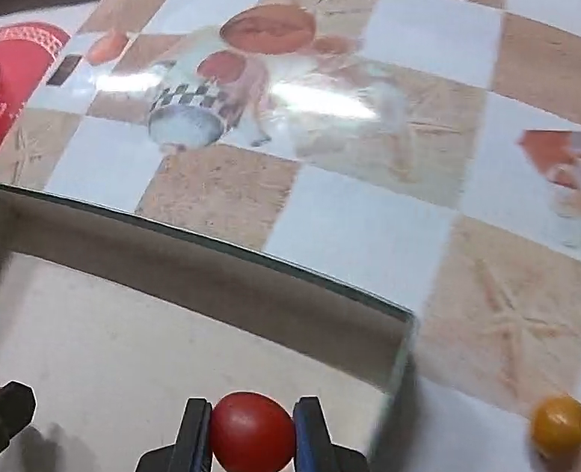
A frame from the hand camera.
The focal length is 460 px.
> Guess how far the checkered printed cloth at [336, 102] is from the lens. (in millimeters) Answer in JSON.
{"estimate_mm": 201}
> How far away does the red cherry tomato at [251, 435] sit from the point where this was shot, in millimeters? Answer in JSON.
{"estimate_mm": 102}
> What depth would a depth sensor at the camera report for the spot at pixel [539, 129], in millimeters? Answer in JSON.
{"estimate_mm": 176}
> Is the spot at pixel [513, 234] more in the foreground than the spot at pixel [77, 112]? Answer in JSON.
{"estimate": true}
